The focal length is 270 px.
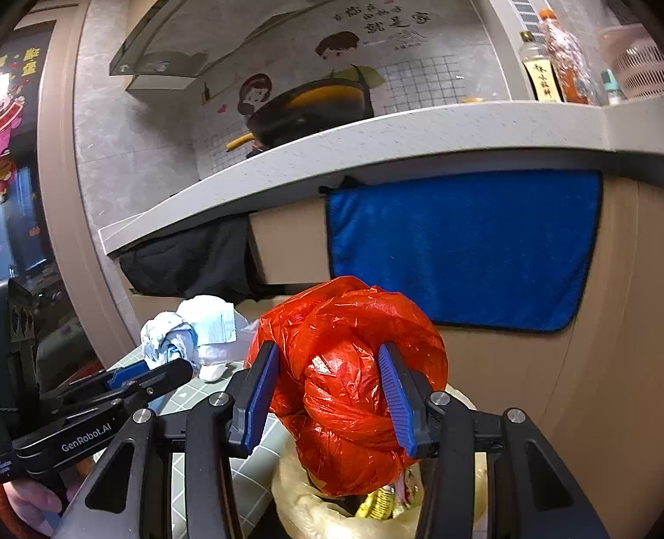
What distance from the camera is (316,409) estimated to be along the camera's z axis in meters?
0.10

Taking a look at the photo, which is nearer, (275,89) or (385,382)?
(385,382)

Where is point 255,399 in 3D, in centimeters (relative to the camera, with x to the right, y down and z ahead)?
(-2.5, 4.2, 7.7)

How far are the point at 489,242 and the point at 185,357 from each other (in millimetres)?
327

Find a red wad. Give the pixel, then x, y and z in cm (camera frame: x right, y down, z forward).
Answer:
[352,375], at (0.9, 4.4, 10.5)

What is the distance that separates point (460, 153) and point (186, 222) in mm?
502

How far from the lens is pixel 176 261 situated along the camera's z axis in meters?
0.53

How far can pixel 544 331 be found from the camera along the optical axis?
0.930 feet

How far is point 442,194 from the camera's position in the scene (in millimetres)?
288

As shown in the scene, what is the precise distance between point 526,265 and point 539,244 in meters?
0.03

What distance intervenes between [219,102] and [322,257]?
3.517 ft

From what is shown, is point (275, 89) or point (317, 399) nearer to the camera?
point (317, 399)

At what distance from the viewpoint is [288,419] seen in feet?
0.38

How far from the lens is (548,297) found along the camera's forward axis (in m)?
0.26

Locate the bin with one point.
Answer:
(330, 519)

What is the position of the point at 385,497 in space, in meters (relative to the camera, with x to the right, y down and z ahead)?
(0.055, 0.229, 0.193)

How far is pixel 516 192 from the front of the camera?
24.7 cm

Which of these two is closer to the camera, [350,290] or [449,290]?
[350,290]

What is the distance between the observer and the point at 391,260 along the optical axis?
1.125ft
